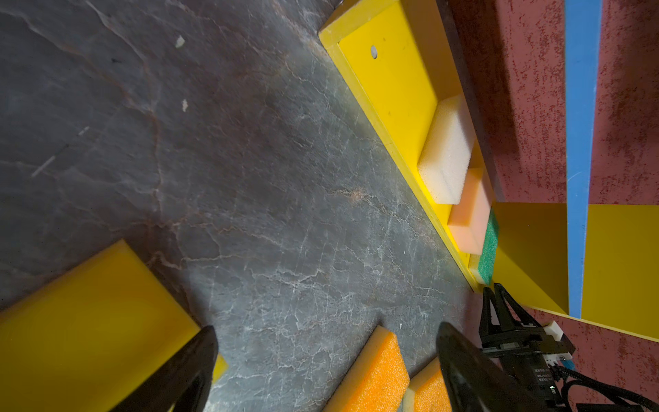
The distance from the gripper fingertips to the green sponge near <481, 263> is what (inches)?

15.6

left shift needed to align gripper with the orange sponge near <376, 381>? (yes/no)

No.

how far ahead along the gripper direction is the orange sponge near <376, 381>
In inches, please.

2.2

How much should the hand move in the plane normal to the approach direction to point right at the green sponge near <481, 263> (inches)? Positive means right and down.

[+10.4, +6.7]

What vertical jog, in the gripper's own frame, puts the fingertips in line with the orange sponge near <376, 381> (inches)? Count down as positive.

+5.3

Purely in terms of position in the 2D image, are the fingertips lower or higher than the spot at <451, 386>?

Higher.

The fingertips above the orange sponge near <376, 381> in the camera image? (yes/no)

Yes.

